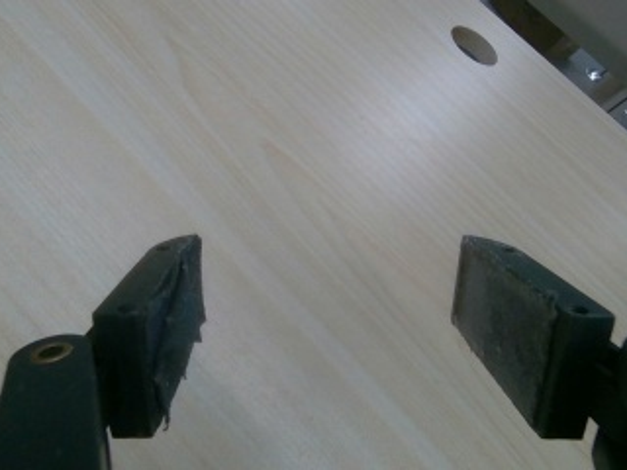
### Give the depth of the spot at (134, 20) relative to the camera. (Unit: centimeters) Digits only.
24.1

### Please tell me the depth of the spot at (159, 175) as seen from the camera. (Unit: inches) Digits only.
7.9

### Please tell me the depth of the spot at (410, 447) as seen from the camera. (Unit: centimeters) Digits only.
18.8

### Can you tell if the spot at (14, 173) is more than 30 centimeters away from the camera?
no

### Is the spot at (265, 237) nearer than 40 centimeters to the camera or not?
yes

